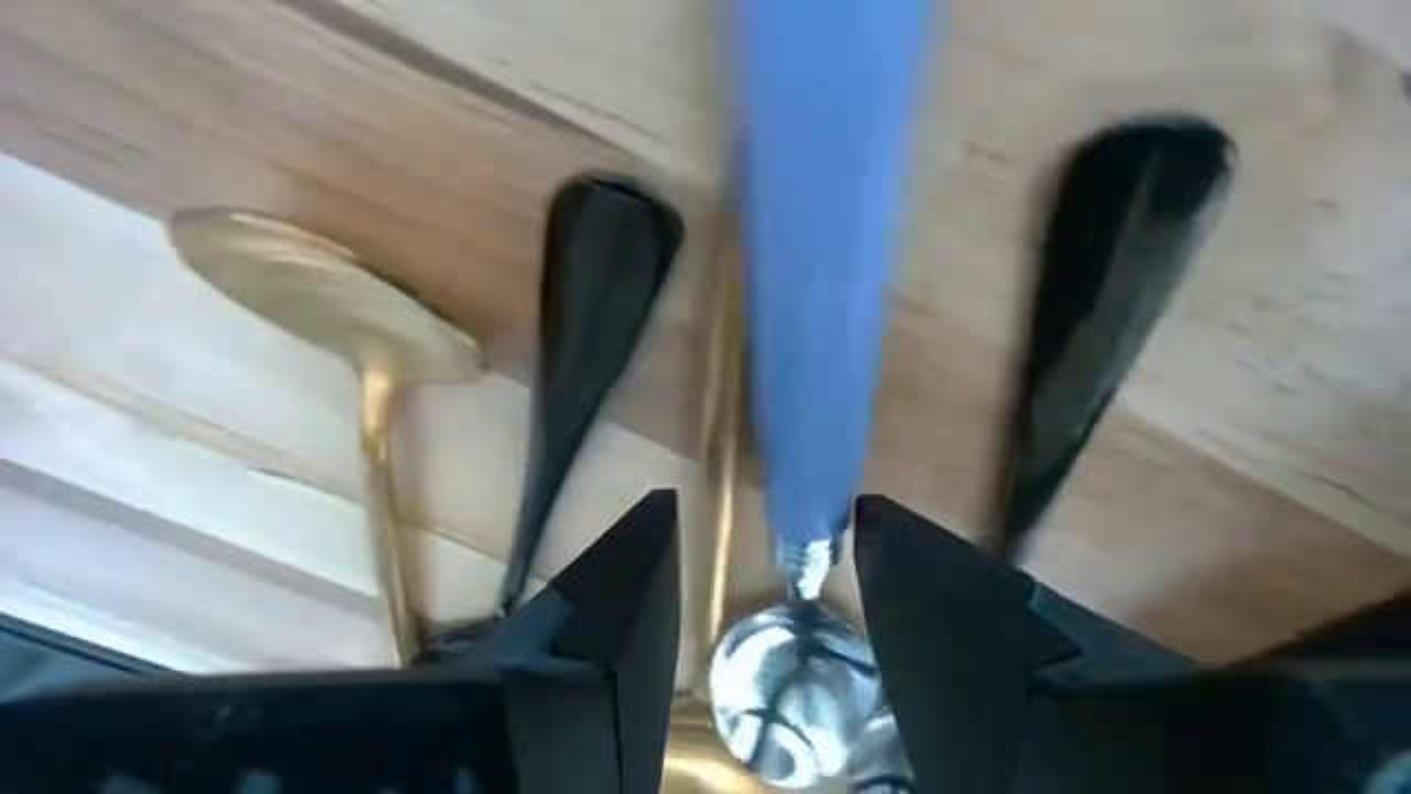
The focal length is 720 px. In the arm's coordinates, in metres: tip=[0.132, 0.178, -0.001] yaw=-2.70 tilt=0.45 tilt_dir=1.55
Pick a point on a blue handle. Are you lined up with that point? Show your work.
Blue handle: at (816, 243)
Where the gripper would land: (788, 517)
Error right in the image ≈ -0.001 m
Error up in the image ≈ 0.048 m
Image right, in the arm's axes = (cos(yaw), sin(yaw)) = (cos(-2.70), sin(-2.70)) = (-0.904, -0.427)
Image up, in the arm's axes = (-sin(yaw), cos(yaw)) = (0.427, -0.904)
Move = error right × image right + error up × image up = -0.001 × (-0.904, -0.427) + 0.048 × (0.427, -0.904) = (0.021, -0.043) m
New position = tip + move = (0.132, 0.178) + (0.021, -0.043) = (0.153, 0.135) m
Length of the move = √(0.021² + (-0.043)²) = 0.048 m
Lined up (within 0.02 m)? 0.048 ≥ 0.02, so no
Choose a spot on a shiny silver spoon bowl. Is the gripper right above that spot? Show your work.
Shiny silver spoon bowl: at (770, 660)
Where the gripper would land: (788, 517)
Error right in the image ≈ 0.000 m
Error up in the image ≈ -0.035 m
Image right, in the arm's axes = (cos(yaw), sin(yaw)) = (cos(-2.70), sin(-2.70)) = (-0.904, -0.427)
Image up, in the arm's axes = (-sin(yaw), cos(yaw)) = (0.427, -0.904)
Move = error right × image right + error up × image up = 0.000 × (-0.904, -0.427) + (-0.035) × (0.427, -0.904) = (-0.015, 0.032) m
New position = tip + move = (0.132, 0.178) + (-0.015, 0.032) = (0.117, 0.210) m
Length of the move = √((-0.015)² + 0.032²) = 0.035 m
Lined up (within 0.02 m)? 0.035 ≥ 0.02, so no
